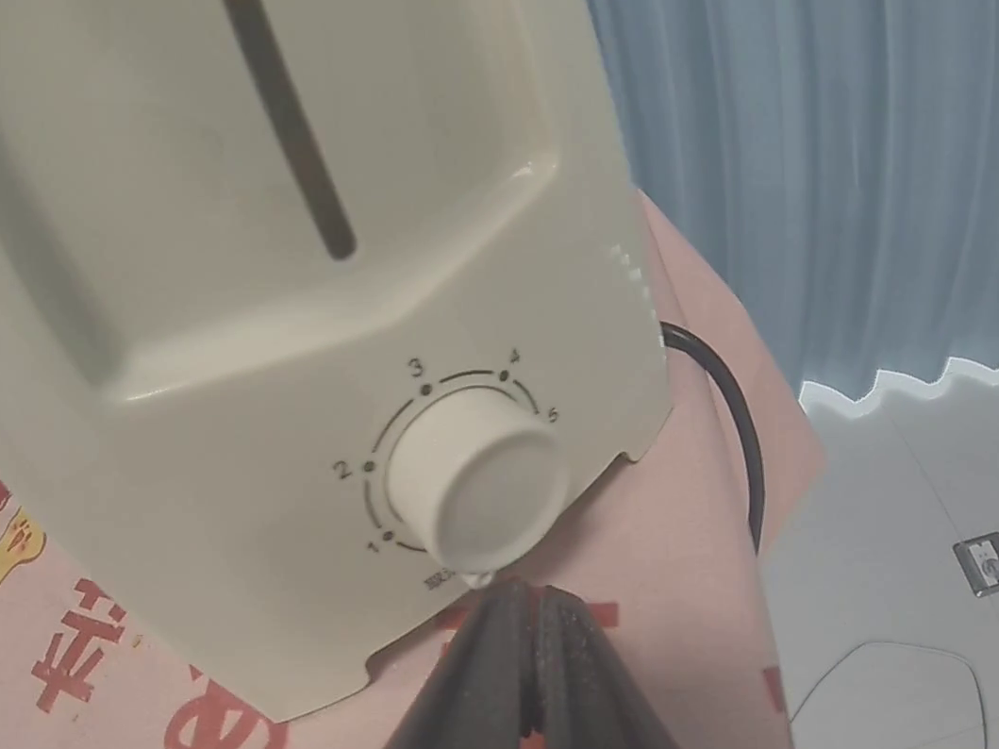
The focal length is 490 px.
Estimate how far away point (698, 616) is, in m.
0.089
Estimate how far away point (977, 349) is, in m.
0.933
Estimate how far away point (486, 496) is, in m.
0.072
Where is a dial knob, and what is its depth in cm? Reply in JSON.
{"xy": [489, 503], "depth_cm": 7.3}
